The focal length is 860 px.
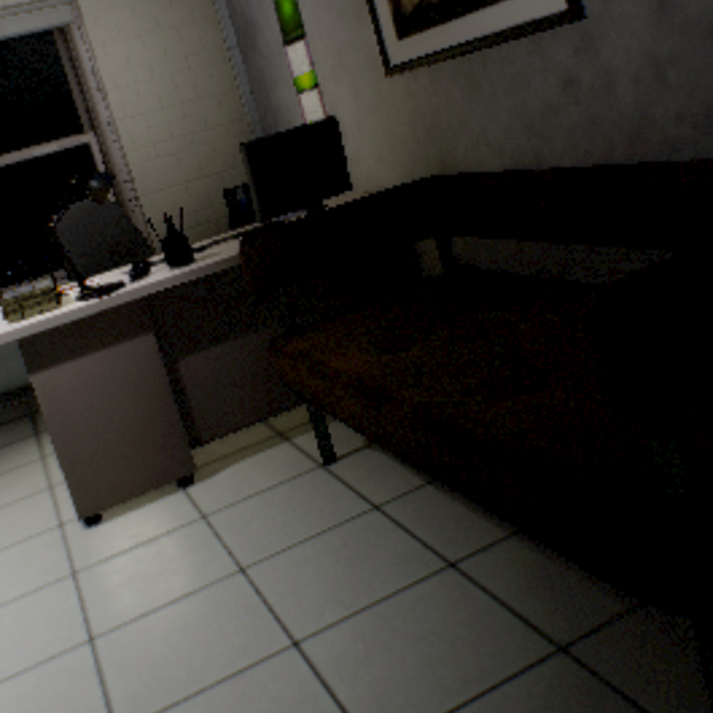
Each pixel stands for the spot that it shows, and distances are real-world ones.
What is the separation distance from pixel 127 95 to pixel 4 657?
3.65 metres

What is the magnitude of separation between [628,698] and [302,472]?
1736 mm

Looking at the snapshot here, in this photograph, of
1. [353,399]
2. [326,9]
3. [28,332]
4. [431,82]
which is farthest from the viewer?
[326,9]

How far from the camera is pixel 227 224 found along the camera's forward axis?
18.7ft

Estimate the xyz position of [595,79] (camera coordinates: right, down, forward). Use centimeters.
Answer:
(72, -86, 259)

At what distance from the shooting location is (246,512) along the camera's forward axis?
10.7ft

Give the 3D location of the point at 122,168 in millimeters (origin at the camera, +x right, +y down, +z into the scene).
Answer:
(-1513, -1225, 5325)

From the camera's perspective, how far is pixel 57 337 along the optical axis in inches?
130

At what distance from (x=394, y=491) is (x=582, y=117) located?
142 cm

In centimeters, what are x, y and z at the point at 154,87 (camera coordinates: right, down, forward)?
(-132, -176, 534)

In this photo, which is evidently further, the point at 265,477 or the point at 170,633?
the point at 265,477

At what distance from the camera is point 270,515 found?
3.20m

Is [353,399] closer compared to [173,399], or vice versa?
[353,399]

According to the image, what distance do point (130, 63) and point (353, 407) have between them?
362cm

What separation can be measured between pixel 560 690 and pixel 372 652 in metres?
0.50

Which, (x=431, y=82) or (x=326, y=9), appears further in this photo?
(x=326, y=9)

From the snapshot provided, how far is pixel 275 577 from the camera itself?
110 inches

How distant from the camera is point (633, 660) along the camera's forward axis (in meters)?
2.06

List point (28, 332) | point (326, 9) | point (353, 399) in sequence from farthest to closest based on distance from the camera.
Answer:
1. point (326, 9)
2. point (28, 332)
3. point (353, 399)

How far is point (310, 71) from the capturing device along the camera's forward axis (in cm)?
439

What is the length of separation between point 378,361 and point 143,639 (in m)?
1.08

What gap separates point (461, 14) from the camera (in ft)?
9.99

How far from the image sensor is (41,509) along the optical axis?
3819 millimetres
